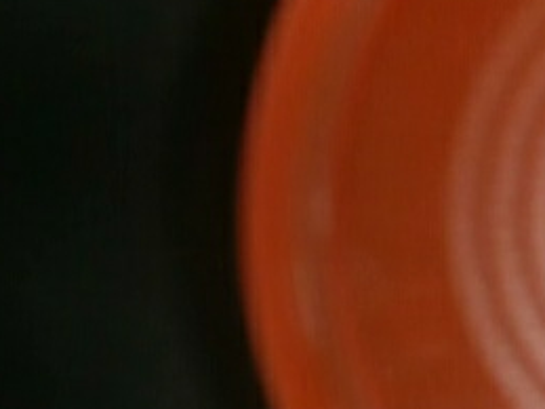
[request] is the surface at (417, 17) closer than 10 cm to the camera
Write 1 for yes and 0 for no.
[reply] 0
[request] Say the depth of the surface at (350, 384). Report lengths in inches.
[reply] 8.9 in
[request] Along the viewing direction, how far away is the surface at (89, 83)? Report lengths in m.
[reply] 0.226 m
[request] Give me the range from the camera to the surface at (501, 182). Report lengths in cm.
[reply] 23.0 cm
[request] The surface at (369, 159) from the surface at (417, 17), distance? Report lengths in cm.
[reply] 2.6 cm
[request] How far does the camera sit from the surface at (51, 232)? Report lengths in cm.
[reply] 22.5 cm
